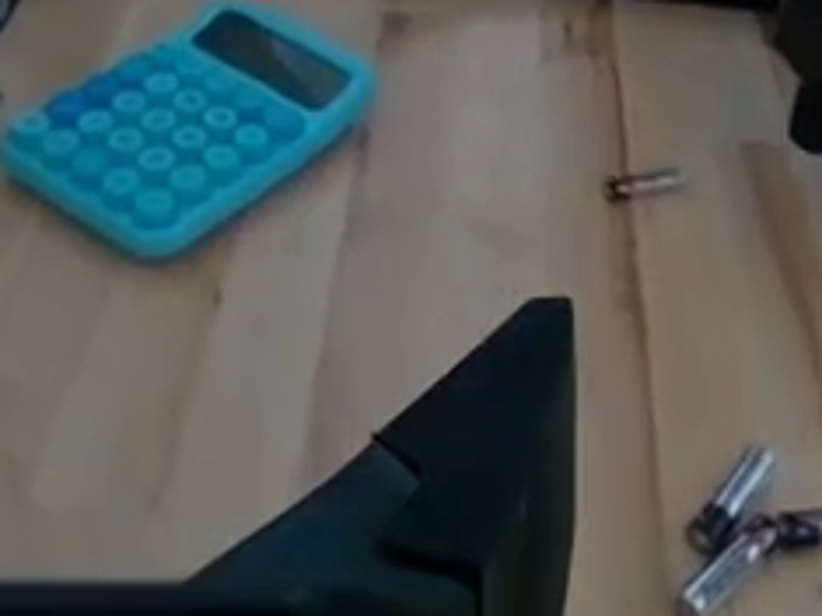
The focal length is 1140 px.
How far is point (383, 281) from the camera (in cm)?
50.5
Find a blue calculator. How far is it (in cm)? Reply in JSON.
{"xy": [166, 141], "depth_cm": 51.9}
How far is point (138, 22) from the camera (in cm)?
62.4
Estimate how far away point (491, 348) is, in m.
0.093
